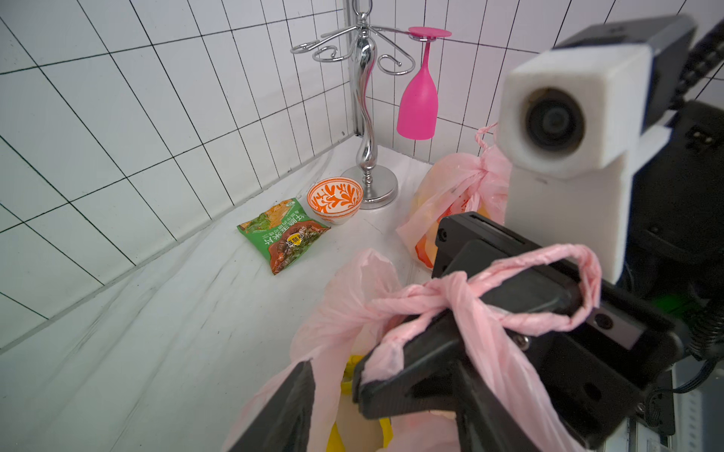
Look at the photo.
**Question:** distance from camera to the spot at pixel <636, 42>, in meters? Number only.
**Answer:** 0.066

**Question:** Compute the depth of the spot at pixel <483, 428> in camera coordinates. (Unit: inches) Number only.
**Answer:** 2.5

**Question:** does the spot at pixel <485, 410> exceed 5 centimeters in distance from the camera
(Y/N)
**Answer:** Y

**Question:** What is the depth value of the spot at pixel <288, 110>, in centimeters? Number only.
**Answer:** 63.8

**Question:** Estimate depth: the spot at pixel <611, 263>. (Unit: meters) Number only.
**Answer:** 0.097

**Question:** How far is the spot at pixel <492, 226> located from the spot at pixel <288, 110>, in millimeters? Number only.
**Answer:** 637

